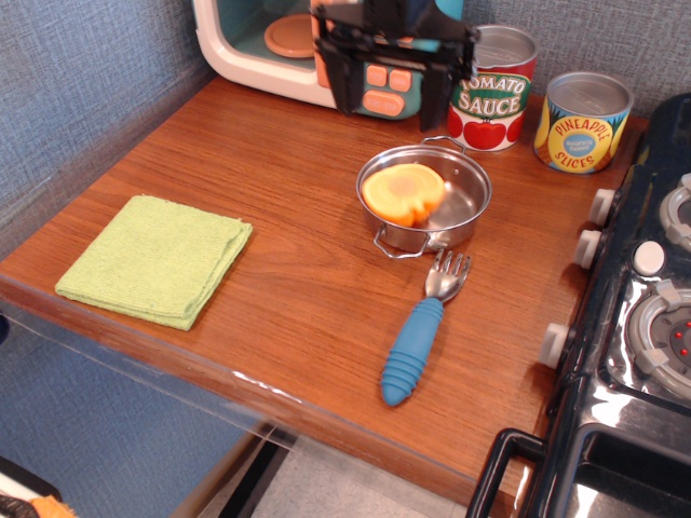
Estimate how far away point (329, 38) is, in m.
0.393
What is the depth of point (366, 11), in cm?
36.4
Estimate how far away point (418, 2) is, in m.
0.365
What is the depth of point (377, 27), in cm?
36.9
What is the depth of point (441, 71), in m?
0.368
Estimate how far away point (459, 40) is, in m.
0.358
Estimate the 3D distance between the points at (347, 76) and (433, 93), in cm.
5.7
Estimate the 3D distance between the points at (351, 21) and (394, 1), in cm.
3.4
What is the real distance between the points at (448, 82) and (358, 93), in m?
0.075
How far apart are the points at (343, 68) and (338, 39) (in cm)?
1.7
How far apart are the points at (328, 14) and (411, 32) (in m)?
0.053
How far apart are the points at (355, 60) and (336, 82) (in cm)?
1.9
